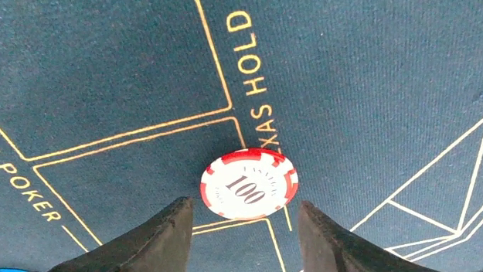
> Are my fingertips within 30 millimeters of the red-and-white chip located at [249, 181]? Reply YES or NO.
YES
